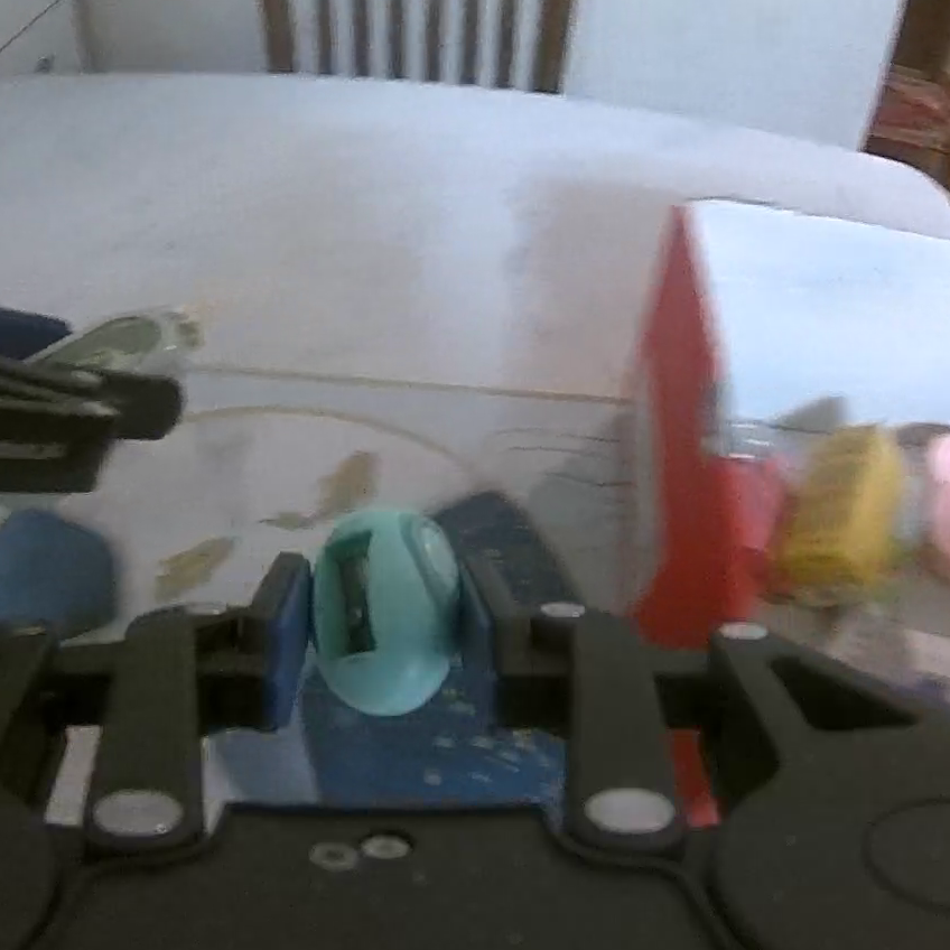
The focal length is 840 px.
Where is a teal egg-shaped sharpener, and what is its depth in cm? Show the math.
Pixel: (390, 576)
Edges: (379, 715), (391, 508)
Size in pixels = sqrt((391 - 379)**2 + (715 - 508)**2) = 207 px
Actual size ~ 3.5 cm
Depth = focal length * actual size / size in pixels = 840 * 3.5 / 207 = 14.2 cm
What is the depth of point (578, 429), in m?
0.353
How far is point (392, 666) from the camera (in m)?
0.127
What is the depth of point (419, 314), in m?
0.404
